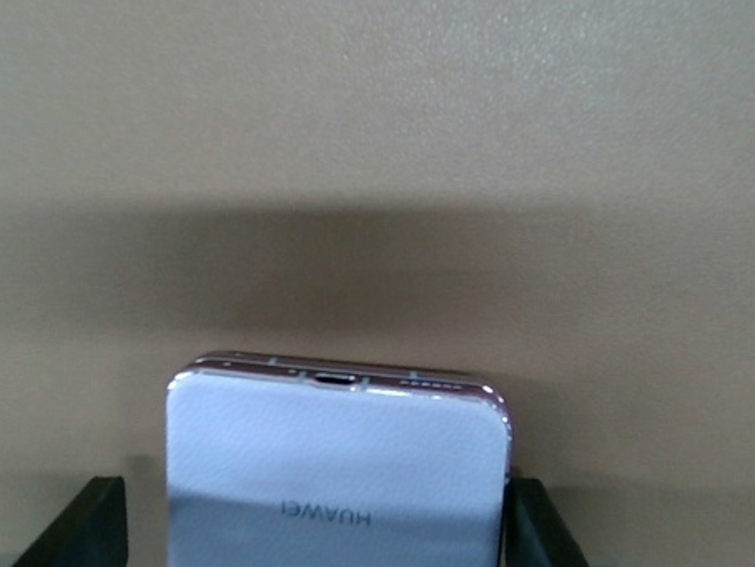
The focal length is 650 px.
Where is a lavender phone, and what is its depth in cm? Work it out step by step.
Location: (338, 511)
Endpoints: (167, 497), (503, 497)
Apparent span = 503 − 167 = 336 px
True span ≈ 7.3 cm
Depth = focal length × true span / apparent span = 650 × 7.3 / 336 = 14.1 cm
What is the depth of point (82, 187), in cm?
14.7
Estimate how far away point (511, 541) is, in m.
0.141
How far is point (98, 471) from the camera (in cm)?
15.9
